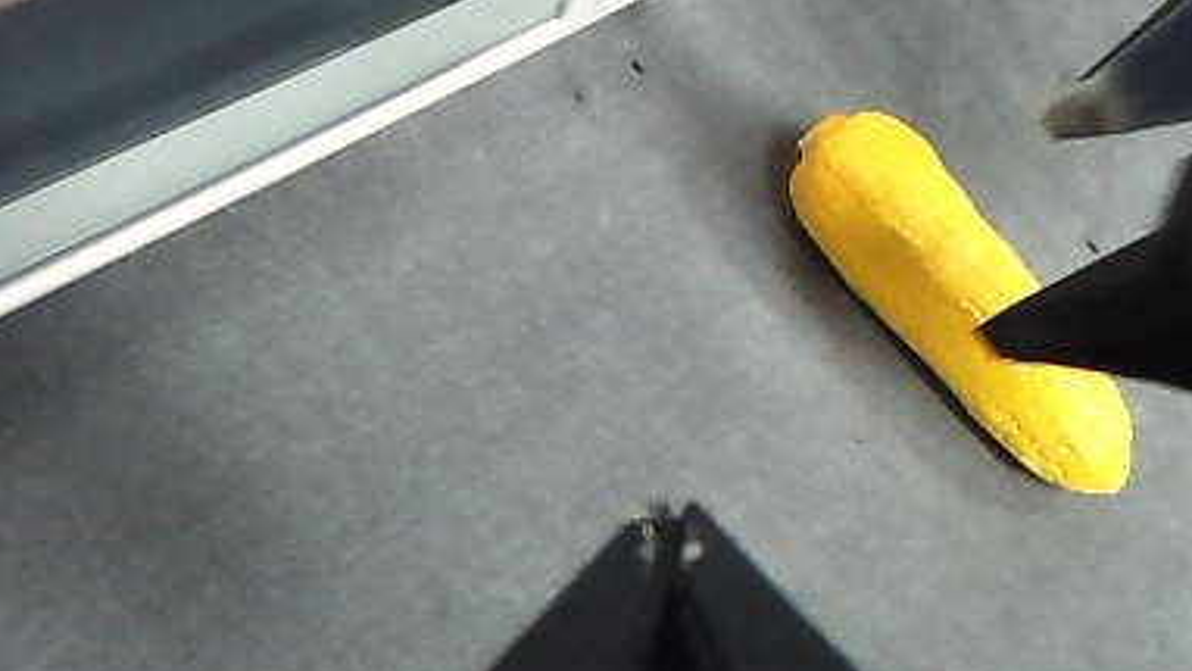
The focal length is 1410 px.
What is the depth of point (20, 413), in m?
0.32
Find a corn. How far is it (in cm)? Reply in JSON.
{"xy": [878, 201], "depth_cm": 40.1}
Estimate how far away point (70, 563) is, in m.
0.31
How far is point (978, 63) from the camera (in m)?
0.49
